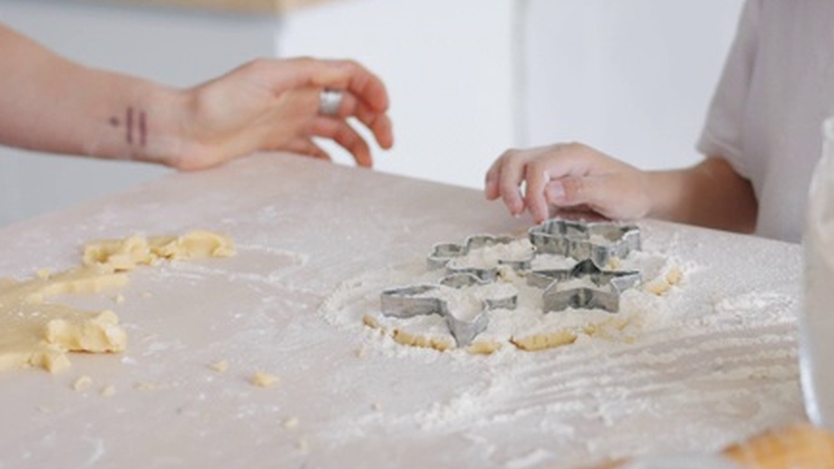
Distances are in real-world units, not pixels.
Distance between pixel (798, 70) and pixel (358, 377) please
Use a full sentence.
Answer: The 3D distance between pixel (798, 70) and pixel (358, 377) comes to 0.57 m.
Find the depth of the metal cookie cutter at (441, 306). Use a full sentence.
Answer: The metal cookie cutter at (441, 306) has a depth from the camera of 1.33 m.
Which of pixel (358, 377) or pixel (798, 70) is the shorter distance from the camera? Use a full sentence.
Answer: Of pixel (358, 377) and pixel (798, 70), nearest the camera position is pixel (358, 377).
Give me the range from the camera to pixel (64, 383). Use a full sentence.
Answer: From where the picture was taken, pixel (64, 383) is about 1.27 m away.
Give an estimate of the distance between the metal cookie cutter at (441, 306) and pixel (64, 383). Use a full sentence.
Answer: Between the metal cookie cutter at (441, 306) and pixel (64, 383), the distance is 0.22 m.
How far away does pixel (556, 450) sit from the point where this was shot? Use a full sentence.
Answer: The distance from the camera to pixel (556, 450) is 1.17 m.
